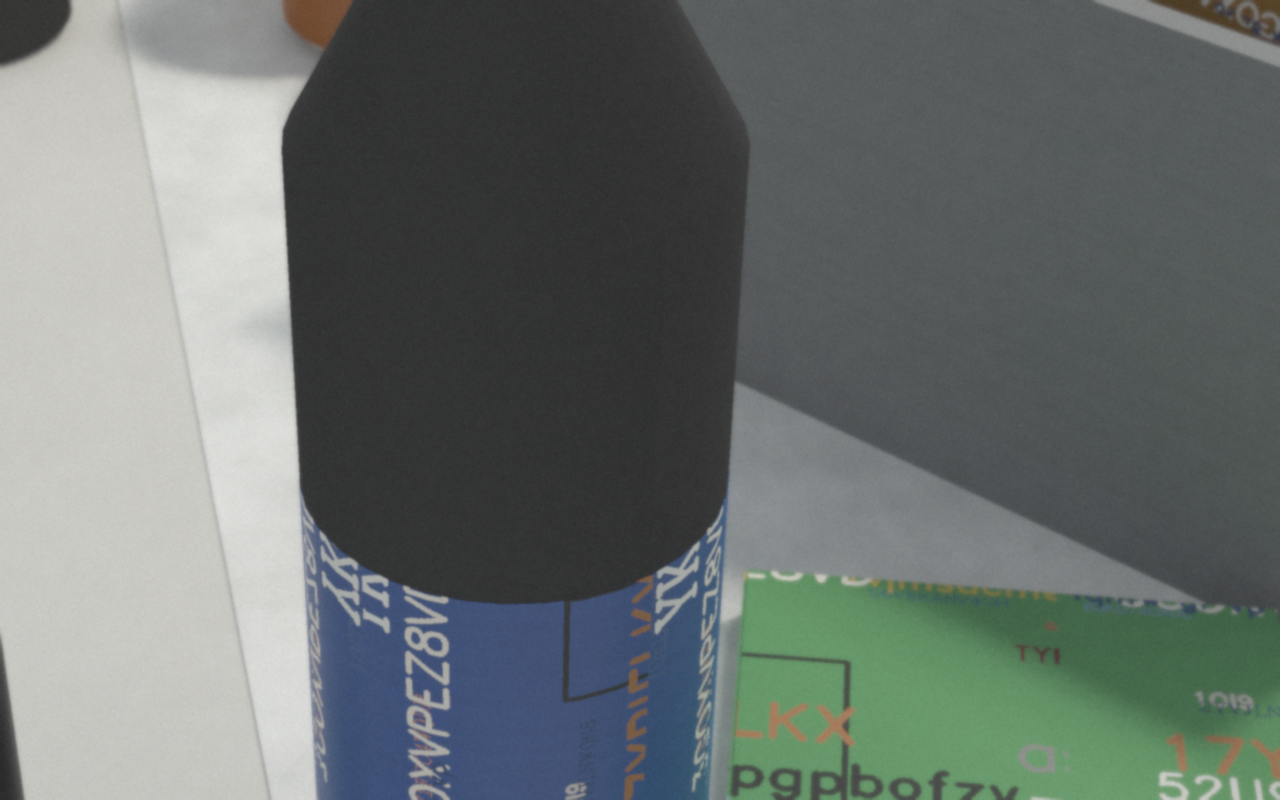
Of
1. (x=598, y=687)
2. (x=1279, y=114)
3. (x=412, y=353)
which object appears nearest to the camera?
(x=412, y=353)

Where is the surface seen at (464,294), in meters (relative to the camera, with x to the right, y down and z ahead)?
(-0.031, -0.019, 0.465)

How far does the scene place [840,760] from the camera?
2.211 feet

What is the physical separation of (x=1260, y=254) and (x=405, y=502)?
0.288 meters

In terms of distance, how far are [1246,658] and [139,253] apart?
0.395 metres

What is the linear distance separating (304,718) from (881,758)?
154 mm

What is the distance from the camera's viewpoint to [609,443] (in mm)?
489

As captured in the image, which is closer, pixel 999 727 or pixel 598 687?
pixel 598 687

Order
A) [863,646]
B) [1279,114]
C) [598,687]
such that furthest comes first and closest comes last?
[863,646], [1279,114], [598,687]

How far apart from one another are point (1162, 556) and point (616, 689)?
0.279 m

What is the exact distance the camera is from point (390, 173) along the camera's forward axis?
46.4 cm

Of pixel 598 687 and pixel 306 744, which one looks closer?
pixel 598 687

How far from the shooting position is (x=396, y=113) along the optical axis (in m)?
0.463

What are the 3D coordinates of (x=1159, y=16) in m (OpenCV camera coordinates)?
(0.134, -0.099, 0.681)

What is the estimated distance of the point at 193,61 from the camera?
998 millimetres

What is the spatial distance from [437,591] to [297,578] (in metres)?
0.253

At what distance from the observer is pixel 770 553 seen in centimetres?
76.8

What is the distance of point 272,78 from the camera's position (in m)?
0.989

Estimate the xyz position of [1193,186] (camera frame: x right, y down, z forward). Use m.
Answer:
(0.145, -0.056, 0.694)

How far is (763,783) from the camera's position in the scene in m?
0.666

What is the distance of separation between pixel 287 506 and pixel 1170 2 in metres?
0.302

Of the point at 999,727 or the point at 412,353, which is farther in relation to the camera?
the point at 999,727

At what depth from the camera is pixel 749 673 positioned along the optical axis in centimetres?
70.0
